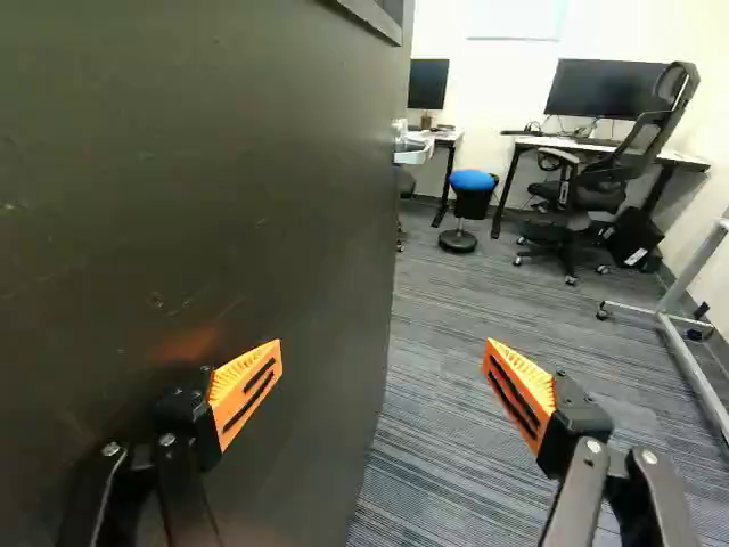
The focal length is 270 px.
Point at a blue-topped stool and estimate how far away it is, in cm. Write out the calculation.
Location: (472, 185)
Opposite edges: (449, 250), (477, 170)
Size in pixels = sqrt((477 - 449)^2 + (250 - 170)^2) = 85 px
Physical size ≈ 61.0 cm
Distance from the camera = focal length * physical size / size in pixels = 270 * 61.0 / 85 = 193.8 cm
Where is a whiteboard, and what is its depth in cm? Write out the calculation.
Location: (492, 19)
Opposite edges: (466, 20), (562, 20)
Size in pixels = 562 - 466 = 96 px
Physical size ≈ 73.4 cm
Distance from the camera = focal length * physical size / size in pixels = 270 * 73.4 / 96 = 206.4 cm
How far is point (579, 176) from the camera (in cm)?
161.4
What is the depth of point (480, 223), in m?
2.71
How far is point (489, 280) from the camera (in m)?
1.92
